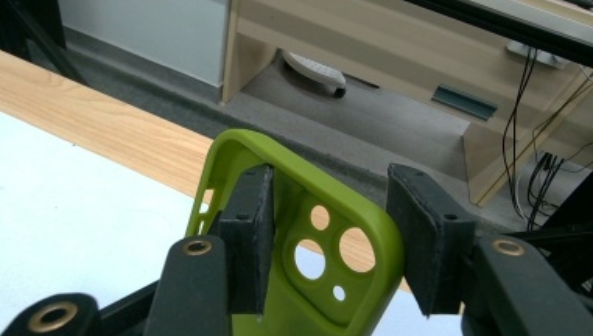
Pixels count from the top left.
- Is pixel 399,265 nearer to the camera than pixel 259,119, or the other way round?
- Pixel 399,265
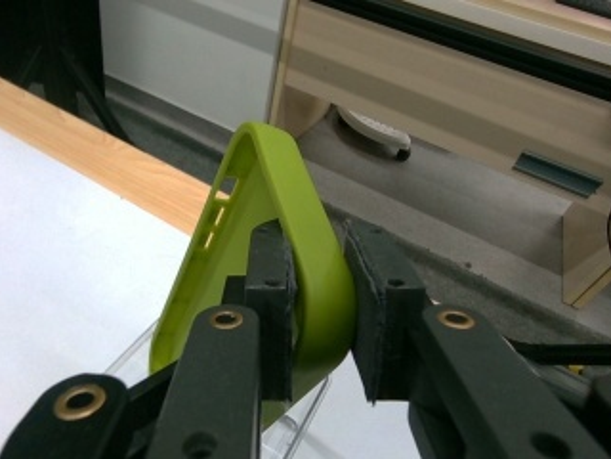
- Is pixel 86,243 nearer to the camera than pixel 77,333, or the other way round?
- Pixel 77,333
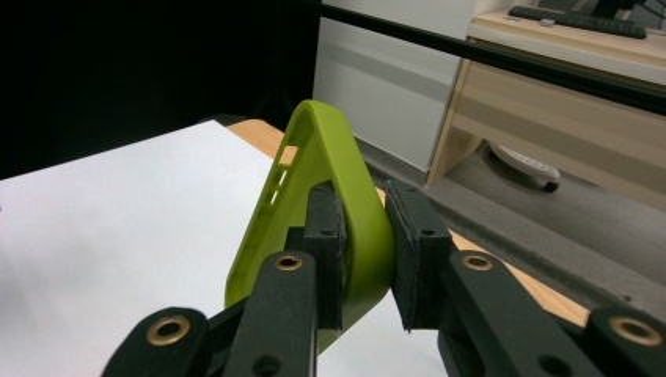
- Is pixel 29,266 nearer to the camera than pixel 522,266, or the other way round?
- Pixel 29,266
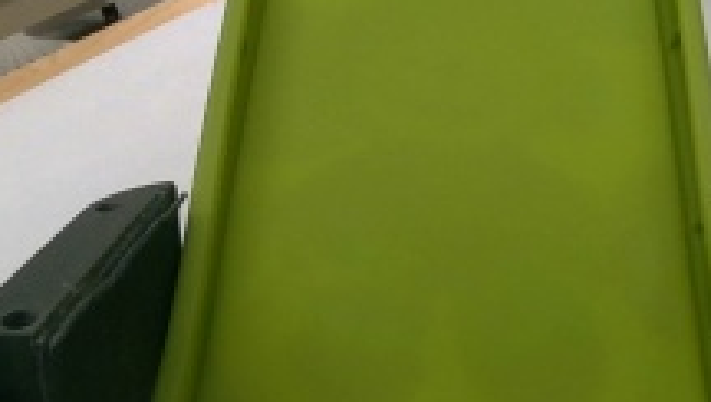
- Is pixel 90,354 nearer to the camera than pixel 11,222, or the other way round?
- Pixel 90,354
